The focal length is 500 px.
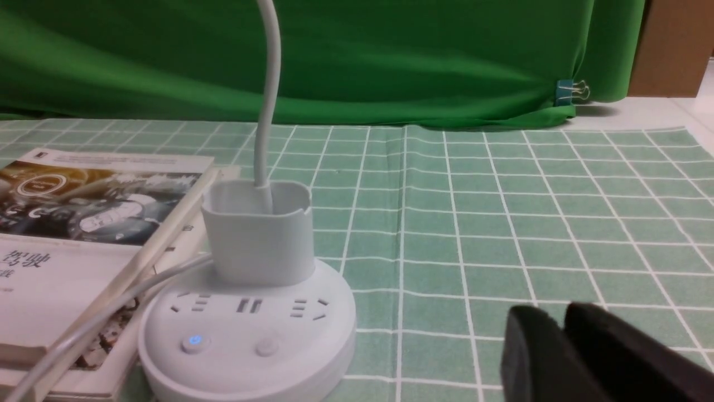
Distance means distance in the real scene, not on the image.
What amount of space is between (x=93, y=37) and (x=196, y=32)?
0.131 m

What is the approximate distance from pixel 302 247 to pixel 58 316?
15.2 centimetres

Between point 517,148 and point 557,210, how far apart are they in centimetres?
13.3

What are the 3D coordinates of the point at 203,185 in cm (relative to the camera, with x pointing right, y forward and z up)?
(-14.8, 45.9, 2.2)

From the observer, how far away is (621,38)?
62.0 centimetres

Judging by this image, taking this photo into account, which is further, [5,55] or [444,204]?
[5,55]

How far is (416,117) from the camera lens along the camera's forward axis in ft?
2.109

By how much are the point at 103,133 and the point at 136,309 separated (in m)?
0.347

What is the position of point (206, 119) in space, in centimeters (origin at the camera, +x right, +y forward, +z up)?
(-20.8, 65.5, 11.7)

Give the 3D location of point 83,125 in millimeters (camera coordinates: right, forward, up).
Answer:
(-355, 636, 106)

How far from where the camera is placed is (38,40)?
0.627 m

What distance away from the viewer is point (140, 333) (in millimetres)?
308

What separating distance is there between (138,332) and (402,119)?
427 mm

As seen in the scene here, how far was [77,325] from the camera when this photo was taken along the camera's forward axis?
30.5 centimetres

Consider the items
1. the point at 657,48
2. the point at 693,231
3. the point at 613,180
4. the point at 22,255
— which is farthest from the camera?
the point at 657,48

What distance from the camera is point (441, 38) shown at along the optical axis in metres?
0.610

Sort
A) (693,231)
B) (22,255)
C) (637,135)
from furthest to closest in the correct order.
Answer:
1. (637,135)
2. (693,231)
3. (22,255)

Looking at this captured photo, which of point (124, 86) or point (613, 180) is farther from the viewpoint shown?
point (124, 86)

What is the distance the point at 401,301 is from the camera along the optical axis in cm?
37.3

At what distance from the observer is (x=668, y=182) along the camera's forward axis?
0.516m

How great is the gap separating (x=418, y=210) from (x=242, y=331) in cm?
22.3

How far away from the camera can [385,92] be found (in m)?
0.645

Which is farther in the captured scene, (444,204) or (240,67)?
(240,67)
